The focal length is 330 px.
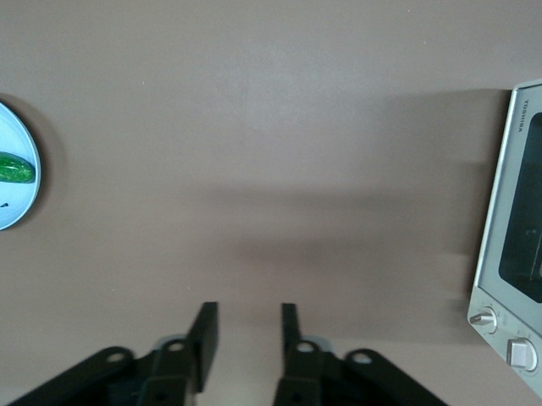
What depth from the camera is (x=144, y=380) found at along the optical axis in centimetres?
8.2

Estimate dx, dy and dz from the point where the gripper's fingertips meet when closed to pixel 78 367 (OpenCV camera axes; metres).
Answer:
(-0.047, -0.005, -0.061)

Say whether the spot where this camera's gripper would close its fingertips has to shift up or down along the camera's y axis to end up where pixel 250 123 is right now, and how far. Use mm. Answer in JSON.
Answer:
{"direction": "up", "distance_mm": 175}

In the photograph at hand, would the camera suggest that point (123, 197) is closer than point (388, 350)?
Yes

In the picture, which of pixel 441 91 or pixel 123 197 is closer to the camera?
pixel 441 91

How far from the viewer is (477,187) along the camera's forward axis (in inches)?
19.89

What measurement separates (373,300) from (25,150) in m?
0.614

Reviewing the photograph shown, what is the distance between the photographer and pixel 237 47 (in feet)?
1.569

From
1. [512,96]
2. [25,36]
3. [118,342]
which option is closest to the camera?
[512,96]

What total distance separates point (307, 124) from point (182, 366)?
44.0 cm

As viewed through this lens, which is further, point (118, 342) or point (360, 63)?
point (118, 342)

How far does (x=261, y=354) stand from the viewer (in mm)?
577

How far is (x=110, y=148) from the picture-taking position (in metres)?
0.514

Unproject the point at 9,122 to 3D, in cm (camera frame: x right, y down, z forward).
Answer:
(-40.8, -12.6, 49.8)

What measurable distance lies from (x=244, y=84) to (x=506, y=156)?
393 mm

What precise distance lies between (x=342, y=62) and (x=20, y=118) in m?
0.507

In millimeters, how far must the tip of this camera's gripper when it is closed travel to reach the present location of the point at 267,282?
402

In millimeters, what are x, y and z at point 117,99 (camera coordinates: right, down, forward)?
(-242, -161, 499)

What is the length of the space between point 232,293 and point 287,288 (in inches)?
3.71

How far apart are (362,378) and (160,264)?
508 mm

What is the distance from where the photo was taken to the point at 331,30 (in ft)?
1.539

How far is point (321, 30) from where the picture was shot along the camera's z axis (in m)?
0.470

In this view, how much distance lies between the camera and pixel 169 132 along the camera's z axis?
506 millimetres

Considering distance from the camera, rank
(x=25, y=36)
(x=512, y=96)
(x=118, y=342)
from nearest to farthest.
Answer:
(x=512, y=96)
(x=25, y=36)
(x=118, y=342)

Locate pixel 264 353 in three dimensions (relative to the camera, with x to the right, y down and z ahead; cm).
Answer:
(-1.8, 26.6, 57.6)

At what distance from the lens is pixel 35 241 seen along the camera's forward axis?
0.550 m

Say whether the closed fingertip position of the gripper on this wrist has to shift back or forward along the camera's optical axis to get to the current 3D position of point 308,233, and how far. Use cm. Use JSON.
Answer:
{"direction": "forward", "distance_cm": 37.5}
